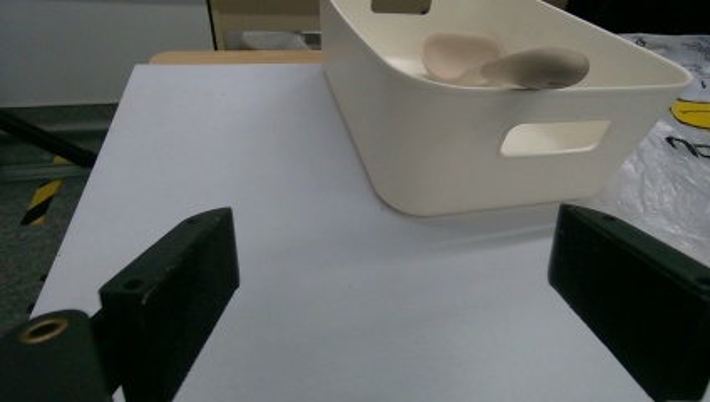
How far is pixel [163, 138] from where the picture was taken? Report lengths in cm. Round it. 28 centimeters
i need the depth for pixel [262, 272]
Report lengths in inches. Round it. 8 inches
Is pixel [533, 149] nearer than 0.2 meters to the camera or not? no
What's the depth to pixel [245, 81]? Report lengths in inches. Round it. 14 inches
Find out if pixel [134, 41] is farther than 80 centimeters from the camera yes
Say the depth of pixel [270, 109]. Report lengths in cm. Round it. 33 centimeters
